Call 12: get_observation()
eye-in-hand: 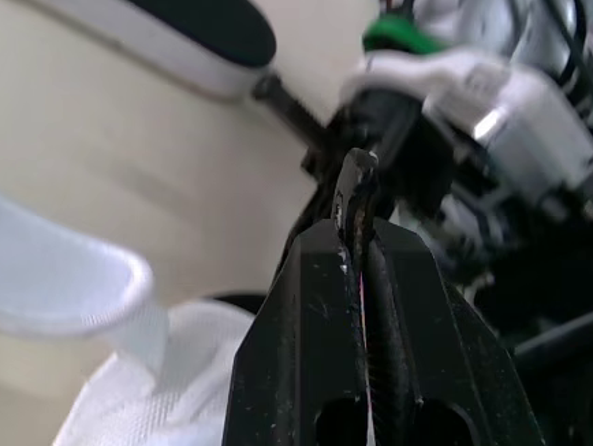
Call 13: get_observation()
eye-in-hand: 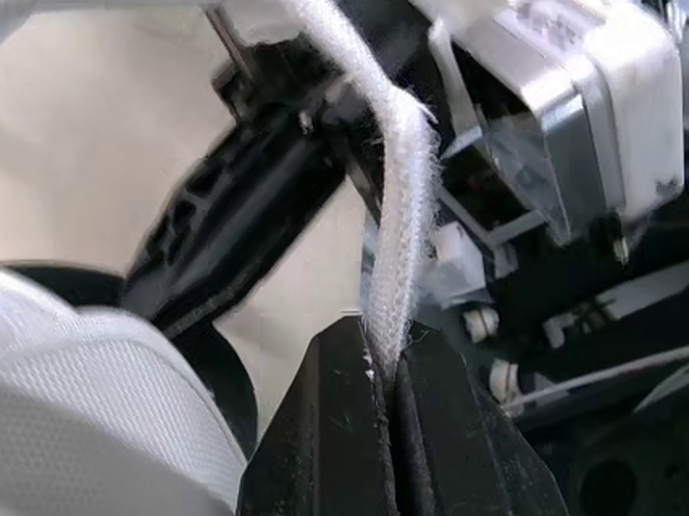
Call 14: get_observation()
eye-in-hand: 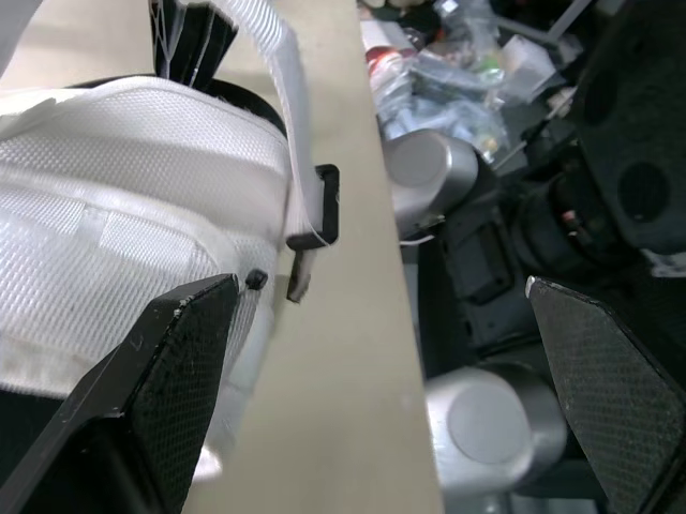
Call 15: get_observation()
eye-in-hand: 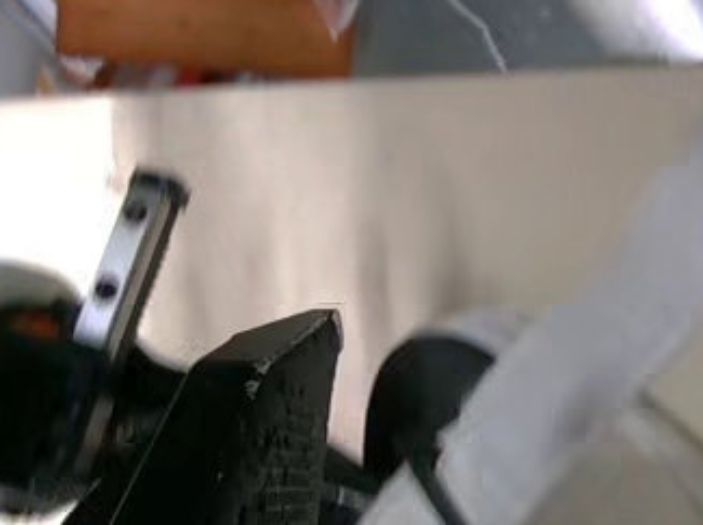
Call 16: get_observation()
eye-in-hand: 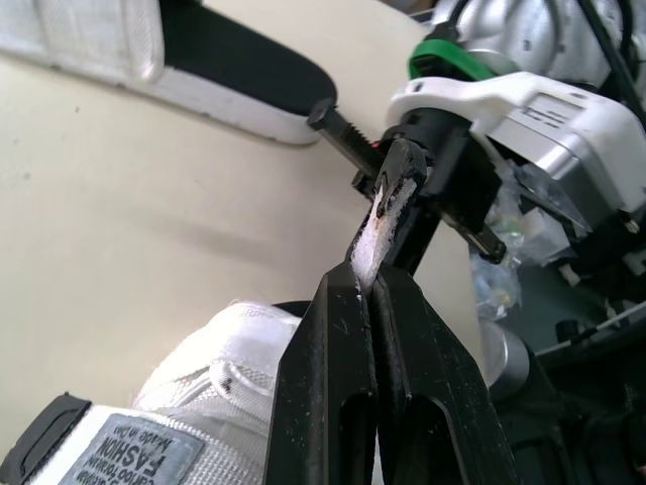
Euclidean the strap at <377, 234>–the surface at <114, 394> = 4.1 inches.
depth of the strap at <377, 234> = 3.3 inches.
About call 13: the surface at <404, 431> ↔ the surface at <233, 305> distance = 3.6 inches.
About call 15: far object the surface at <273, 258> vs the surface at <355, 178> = The surface at <273, 258>.
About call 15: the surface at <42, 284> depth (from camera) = 8.9 inches.
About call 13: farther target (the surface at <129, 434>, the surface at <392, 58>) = The surface at <392, 58>.
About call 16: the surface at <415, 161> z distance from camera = 3.7 inches.
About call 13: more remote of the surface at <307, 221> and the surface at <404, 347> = The surface at <307, 221>.
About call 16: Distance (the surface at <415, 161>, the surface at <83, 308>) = 4.9 inches.
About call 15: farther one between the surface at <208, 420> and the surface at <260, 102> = The surface at <260, 102>.
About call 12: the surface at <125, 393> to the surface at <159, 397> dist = 0.4 inches.
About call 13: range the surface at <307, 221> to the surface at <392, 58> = 1.8 inches.
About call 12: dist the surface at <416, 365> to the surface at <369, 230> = 1.1 inches.
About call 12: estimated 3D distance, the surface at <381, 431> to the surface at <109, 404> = 3.8 inches.
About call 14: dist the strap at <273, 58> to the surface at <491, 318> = 11.6 inches.
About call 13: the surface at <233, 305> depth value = 6.1 inches.
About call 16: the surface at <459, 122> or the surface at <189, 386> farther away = The surface at <459, 122>.
